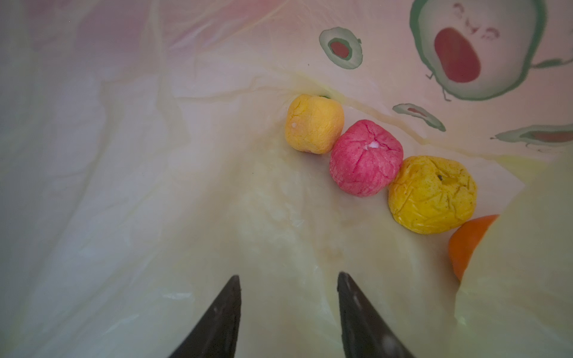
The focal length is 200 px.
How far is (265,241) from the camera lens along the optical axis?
18.5 centimetres

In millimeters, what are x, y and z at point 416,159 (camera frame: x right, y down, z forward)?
(122, -12, 190)

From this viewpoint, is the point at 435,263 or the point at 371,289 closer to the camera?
the point at 371,289

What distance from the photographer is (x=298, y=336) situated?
0.494 feet

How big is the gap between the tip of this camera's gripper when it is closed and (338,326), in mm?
97

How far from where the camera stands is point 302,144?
0.217 m

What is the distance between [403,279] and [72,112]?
0.391m

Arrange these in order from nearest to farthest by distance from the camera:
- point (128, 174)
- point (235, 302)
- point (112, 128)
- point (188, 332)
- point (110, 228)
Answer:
point (235, 302) < point (188, 332) < point (110, 228) < point (128, 174) < point (112, 128)

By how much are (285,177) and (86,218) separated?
18.2cm

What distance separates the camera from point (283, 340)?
148mm

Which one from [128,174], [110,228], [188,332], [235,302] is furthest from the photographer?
[128,174]

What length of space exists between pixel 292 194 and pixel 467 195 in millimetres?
154

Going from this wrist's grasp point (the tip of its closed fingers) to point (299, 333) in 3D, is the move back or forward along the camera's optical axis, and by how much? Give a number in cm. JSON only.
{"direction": "forward", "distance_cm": 5.6}

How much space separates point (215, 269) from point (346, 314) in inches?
4.51

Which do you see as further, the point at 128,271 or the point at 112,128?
the point at 112,128

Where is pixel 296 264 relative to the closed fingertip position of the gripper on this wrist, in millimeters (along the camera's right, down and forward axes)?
(7, 25, 83)

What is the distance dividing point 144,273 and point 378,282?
7.76 inches

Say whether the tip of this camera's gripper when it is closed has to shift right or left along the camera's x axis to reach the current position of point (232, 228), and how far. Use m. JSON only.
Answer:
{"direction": "left", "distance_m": 0.052}

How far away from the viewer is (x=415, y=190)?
7.02 inches

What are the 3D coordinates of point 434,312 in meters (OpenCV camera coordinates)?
(0.129, 0.114, 0.176)

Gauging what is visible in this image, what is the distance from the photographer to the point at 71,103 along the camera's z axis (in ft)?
0.780

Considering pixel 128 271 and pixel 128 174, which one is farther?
pixel 128 174

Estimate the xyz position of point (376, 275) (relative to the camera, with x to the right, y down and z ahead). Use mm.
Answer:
(82, 88, 185)

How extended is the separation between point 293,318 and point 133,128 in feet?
0.819

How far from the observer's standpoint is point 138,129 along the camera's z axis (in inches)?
9.12

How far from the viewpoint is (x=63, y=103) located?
23.5cm

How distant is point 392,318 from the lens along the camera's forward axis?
0.551 ft
